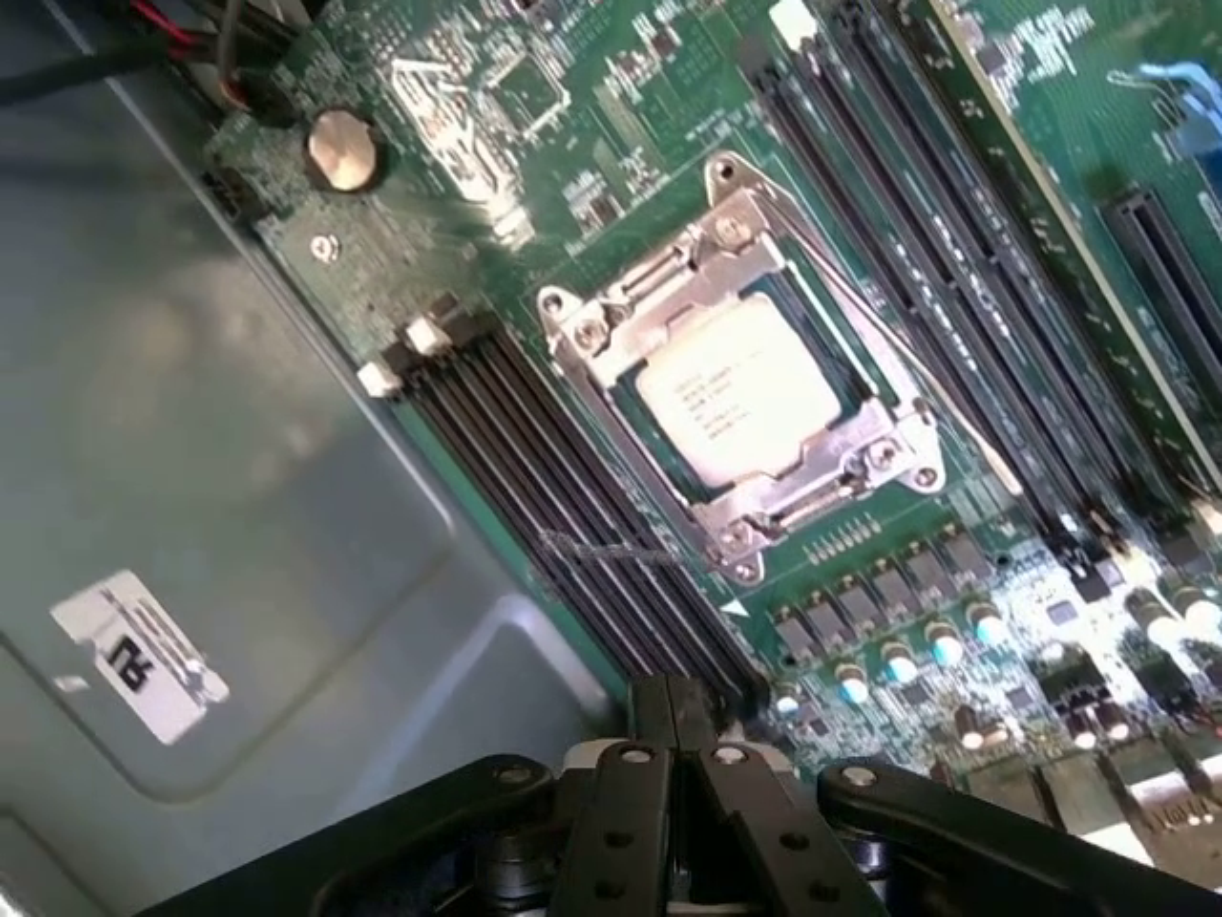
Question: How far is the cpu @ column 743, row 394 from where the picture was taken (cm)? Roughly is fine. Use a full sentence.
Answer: The range from the camera to the cpu @ column 743, row 394 is 20 centimetres.

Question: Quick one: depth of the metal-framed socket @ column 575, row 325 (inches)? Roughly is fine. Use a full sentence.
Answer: The camera is separated from the metal-framed socket @ column 575, row 325 by 8 inches.

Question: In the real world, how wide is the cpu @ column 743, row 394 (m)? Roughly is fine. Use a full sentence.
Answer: The span of the cpu @ column 743, row 394 from edge to edge is 0.04 metres.

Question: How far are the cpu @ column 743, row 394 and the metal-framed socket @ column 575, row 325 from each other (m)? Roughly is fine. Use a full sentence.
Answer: From the cpu @ column 743, row 394 to the metal-framed socket @ column 575, row 325 it is 0.05 metres.

